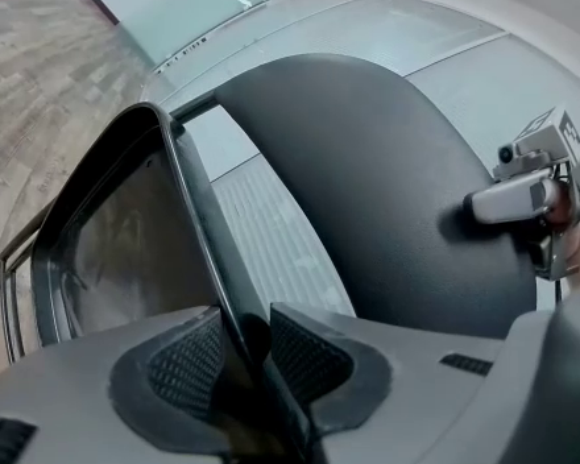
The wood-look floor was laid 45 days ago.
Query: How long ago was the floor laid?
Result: 45 days ago
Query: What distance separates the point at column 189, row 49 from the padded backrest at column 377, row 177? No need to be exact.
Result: 358 centimeters.
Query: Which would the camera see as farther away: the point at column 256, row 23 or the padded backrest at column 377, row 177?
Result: The point at column 256, row 23.
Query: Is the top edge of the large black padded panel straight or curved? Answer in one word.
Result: Curved
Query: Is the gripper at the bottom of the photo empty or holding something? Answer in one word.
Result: Holding
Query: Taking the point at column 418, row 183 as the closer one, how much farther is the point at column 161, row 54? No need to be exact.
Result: 171 centimeters.
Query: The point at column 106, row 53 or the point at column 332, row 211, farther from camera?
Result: The point at column 106, row 53.
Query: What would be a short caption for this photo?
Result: Robot grippers and a black chair
